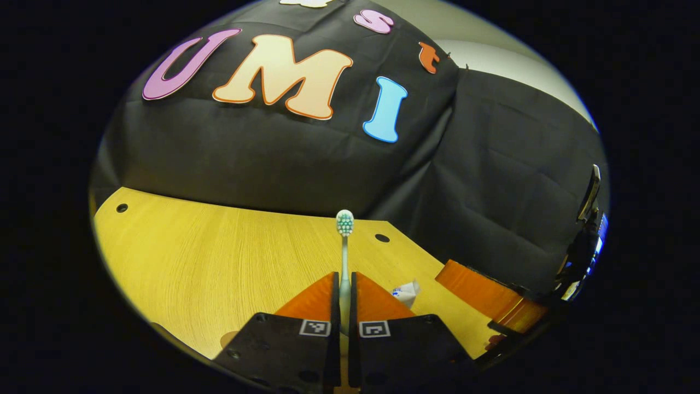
| farther item, the surface at (263, 269) vs the surface at (390, 137) | the surface at (390, 137) |
| the surface at (206, 227) camera distance | 0.298 m |
| the worktop @ (208, 257) depth | 0.224 m |
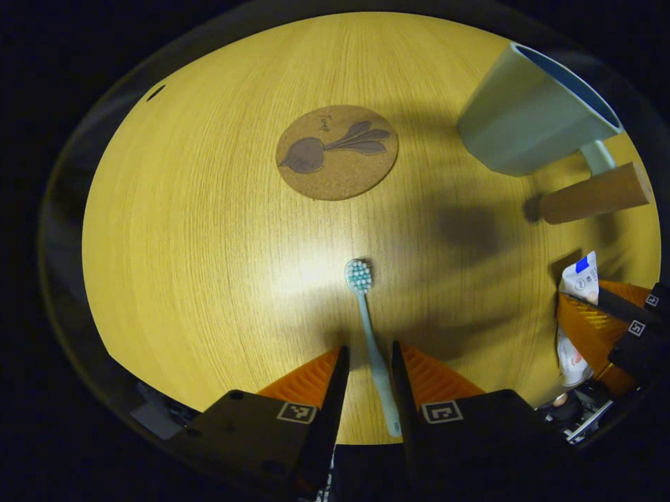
| farther item, the wooden desktop @ (204, 230) vs the pale green toothbrush @ (366, 328) | the wooden desktop |
| the surface at (377, 338) camera distance | 0.130 m |
| the cork coaster @ (336, 152) depth | 0.130 m |
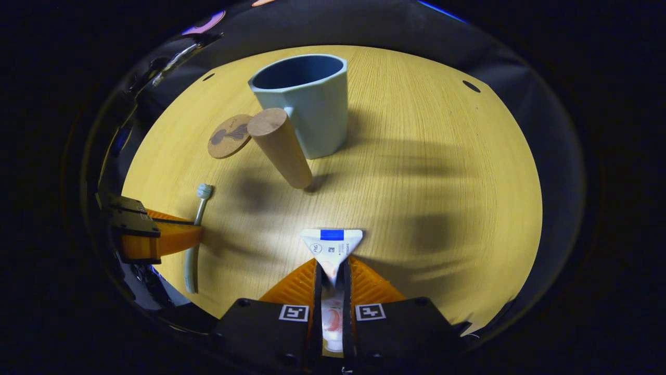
| farther item, the coaster @ (230, 135) vs the light blue cup @ (307, 102) | the coaster |
| the white toothpaste tube @ (332, 247) camera distance | 0.120 m |
| the surface at (362, 69) depth | 0.214 m |
